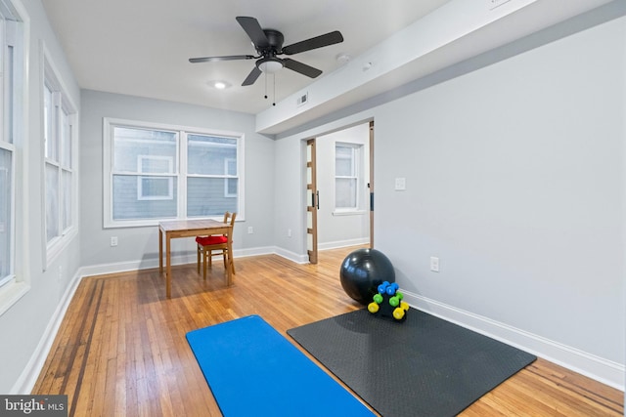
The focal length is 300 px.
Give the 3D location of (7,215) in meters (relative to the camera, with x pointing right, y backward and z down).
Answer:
(-1.68, -1.65, 0.04)

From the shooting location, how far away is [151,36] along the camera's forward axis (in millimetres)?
2707

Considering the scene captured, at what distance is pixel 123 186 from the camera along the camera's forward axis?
4379 millimetres

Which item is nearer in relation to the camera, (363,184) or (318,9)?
(318,9)

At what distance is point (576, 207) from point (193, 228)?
11.0ft

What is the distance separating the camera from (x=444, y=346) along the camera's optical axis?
85.8 inches

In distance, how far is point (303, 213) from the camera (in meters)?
4.88

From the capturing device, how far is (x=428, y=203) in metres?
2.80

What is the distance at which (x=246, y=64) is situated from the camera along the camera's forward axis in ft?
10.8

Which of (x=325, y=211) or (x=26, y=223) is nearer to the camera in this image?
(x=26, y=223)

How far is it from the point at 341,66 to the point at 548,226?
247 cm

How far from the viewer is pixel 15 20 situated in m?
1.72

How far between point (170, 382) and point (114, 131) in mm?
3859

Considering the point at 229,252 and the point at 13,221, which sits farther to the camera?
the point at 229,252

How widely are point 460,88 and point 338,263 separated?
313 cm

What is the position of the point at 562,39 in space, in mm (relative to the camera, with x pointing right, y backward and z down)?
(1626, -1951, -1101)

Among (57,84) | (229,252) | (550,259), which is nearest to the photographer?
(550,259)

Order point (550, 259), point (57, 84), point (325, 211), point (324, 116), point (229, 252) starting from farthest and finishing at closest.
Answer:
point (325, 211) > point (324, 116) > point (229, 252) > point (57, 84) > point (550, 259)

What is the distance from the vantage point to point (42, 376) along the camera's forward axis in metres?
1.83

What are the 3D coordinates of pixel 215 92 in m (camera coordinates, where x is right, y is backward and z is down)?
(-1.35, -4.18, -1.62)

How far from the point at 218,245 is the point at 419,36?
3.18m

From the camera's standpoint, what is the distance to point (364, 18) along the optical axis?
244 cm

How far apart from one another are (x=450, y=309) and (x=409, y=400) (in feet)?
4.08
